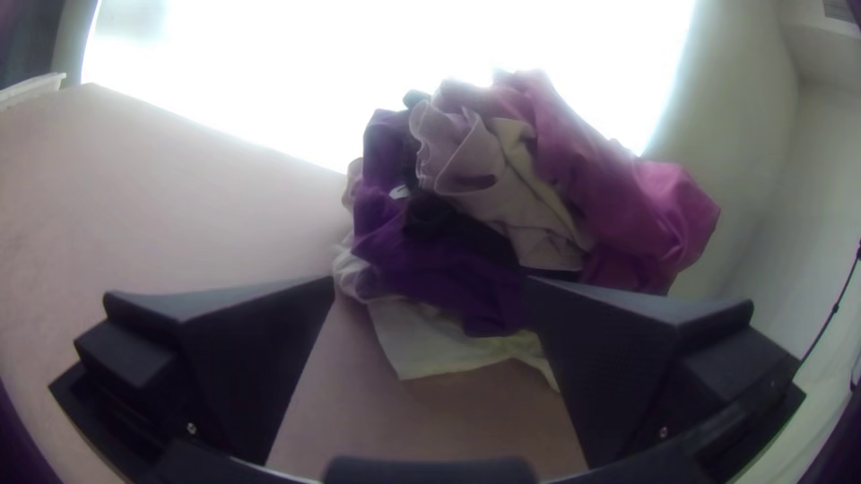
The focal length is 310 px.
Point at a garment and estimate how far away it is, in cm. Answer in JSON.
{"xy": [467, 174], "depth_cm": 21.8}
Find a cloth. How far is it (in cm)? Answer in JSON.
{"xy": [644, 207], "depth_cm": 20.6}
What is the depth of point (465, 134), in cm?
21.4
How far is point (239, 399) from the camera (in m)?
0.050
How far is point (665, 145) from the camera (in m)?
0.670
